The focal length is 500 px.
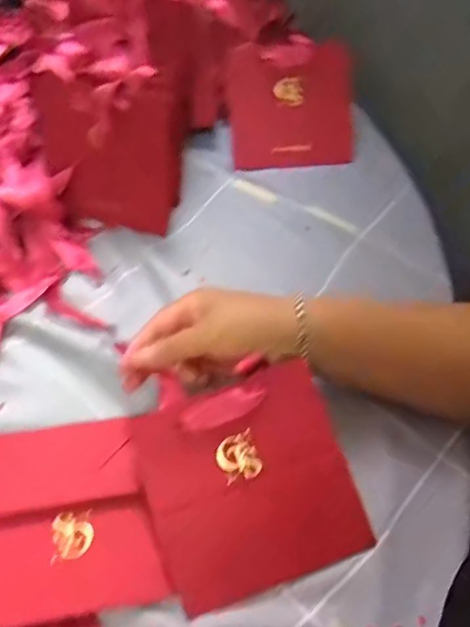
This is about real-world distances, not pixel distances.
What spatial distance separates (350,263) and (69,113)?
32.1 cm

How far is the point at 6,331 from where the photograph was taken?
0.470 m

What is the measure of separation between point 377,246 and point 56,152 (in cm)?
34.8

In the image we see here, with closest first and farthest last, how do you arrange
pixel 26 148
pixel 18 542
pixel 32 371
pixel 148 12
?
pixel 18 542
pixel 32 371
pixel 148 12
pixel 26 148

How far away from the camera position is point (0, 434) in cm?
41.3

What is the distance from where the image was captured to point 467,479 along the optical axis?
372mm

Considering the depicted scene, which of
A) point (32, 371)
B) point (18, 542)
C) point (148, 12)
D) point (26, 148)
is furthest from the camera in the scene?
point (26, 148)

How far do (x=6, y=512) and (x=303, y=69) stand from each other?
52.9 centimetres

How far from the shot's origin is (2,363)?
0.457 meters

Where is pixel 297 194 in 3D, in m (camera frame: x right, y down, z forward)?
(0.069, -0.130, 0.547)

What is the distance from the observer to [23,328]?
46.6 cm

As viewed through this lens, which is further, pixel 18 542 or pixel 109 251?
pixel 109 251

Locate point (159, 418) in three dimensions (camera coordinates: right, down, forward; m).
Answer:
(-0.054, 0.076, 0.362)

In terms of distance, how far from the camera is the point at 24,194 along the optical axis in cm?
49.3

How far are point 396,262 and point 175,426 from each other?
0.933 ft

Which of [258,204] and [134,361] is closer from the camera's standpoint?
[134,361]

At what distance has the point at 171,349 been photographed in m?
0.375

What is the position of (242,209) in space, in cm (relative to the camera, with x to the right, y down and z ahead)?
(0.8, -11.4, 55.3)

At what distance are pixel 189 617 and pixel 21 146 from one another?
497mm

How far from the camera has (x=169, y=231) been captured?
0.557 m

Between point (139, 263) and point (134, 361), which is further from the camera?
point (139, 263)

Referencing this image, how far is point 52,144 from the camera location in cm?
52.0

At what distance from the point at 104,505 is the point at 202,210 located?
0.323 meters
